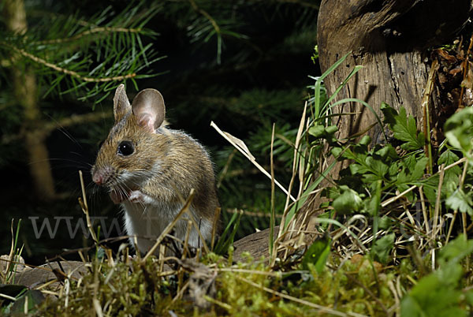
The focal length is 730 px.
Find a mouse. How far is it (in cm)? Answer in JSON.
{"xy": [154, 173], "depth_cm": 37.9}
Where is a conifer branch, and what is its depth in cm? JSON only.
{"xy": [66, 70], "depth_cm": 38.6}
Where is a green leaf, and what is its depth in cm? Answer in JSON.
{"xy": [403, 127], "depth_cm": 29.6}
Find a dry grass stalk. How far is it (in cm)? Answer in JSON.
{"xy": [247, 154], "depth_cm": 32.3}
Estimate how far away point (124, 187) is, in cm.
37.8
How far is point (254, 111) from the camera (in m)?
0.517
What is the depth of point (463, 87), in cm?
31.4
